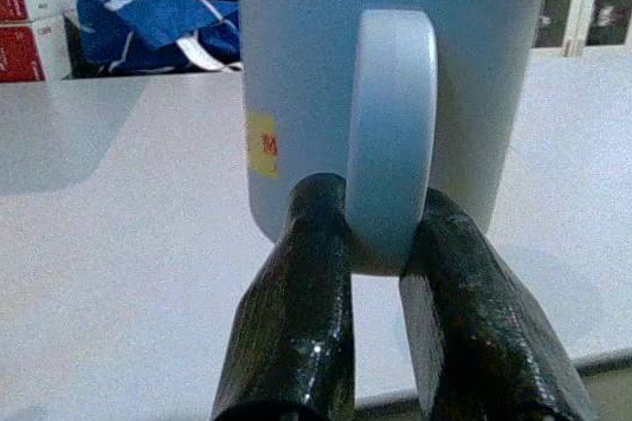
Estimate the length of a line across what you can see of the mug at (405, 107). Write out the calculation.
Physical size ≈ 7.3 cm
Endpoints: (243, 100), (514, 113)
Apparent size = sqrt((514 - 243)^2 + (113 - 100)^2) = 271 px
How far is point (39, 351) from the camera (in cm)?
22.8
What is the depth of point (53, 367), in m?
0.220
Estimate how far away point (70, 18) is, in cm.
83.9
